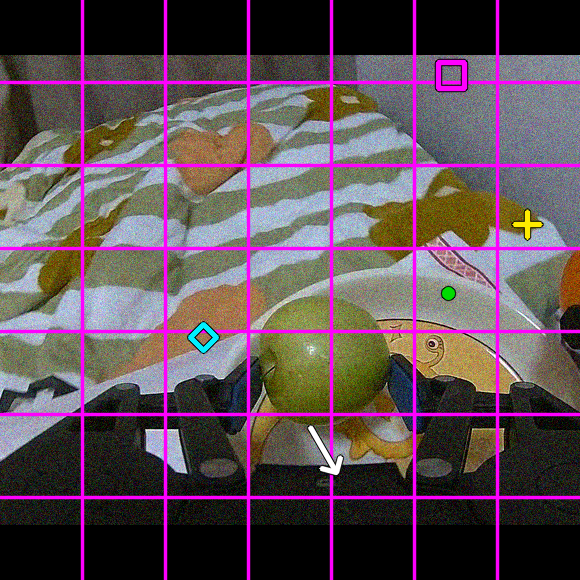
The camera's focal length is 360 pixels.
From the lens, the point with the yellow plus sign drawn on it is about 0.380 metres away.
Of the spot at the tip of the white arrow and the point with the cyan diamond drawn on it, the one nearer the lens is the spot at the tip of the white arrow.
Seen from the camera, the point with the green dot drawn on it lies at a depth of 0.201 metres.
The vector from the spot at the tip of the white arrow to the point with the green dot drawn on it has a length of 0.165 metres.
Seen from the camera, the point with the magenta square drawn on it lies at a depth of 0.675 metres.
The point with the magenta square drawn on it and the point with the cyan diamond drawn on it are 0.771 metres apart.
